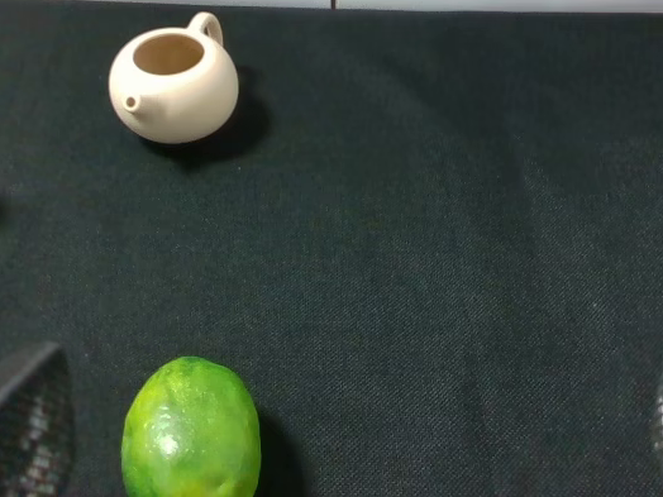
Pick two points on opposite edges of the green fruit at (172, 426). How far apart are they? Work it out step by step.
Physical span ≈ 6.1 cm
Endpoints: (123, 426), (258, 426)
Apparent span = 258 - 123 = 135 px
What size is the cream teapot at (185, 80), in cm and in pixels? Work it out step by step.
Physical span ≈ 8.6 cm
Endpoints: (114, 107), (234, 63)
Apparent span = √((234 - 114)² + (107 - 63)²) = 128 px
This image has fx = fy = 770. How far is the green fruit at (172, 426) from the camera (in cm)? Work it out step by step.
Distance = focal length · physical span / apparent span = 770 · 6.1 / 135 = 34.8 cm
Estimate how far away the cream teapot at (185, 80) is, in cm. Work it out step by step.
Distance = focal length · physical span / apparent span = 770 · 8.6 / 128 = 51.7 cm
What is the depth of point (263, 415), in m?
0.41
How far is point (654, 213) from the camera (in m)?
0.51
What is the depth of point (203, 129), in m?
0.53
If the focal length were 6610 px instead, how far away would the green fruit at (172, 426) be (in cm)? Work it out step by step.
Distance = focal length · physical span / apparent span = 6610 · 6.1 / 135 = 298.7 cm
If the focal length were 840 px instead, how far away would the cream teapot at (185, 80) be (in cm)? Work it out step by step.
Distance = focal length · physical span / apparent span = 840 · 8.6 / 128 = 56.4 cm
